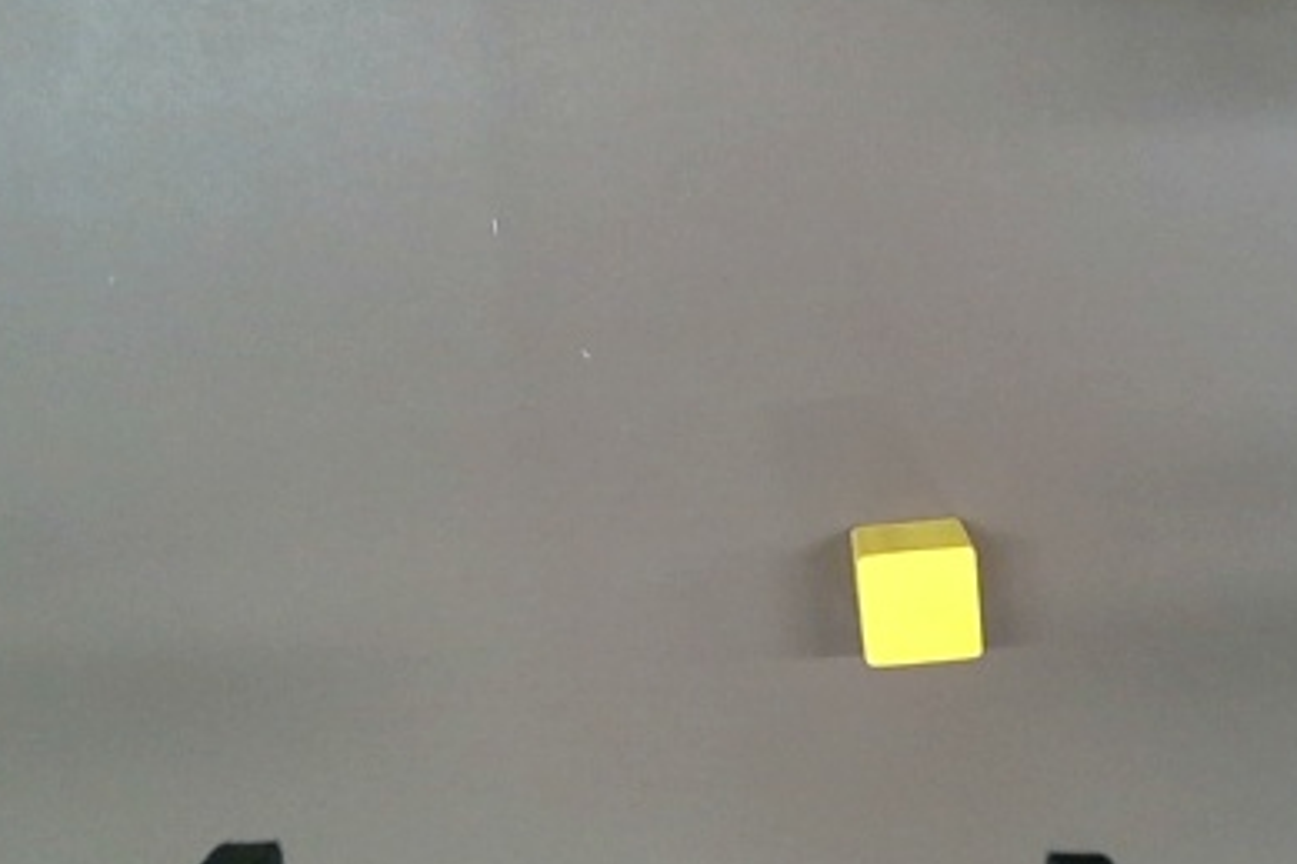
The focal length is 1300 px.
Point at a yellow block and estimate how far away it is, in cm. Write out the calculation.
Location: (921, 602)
Edge pixels: (860, 598), (979, 586)
Apparent span = sqrt((979 - 860)**2 + (598 - 586)**2) = 120 px
True span ~ 5.0 cm
Distance = focal length * true span / apparent span = 1300 * 5.0 / 120 = 54.2 cm
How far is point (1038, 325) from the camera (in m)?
0.567
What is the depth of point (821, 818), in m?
0.611
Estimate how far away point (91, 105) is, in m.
0.559
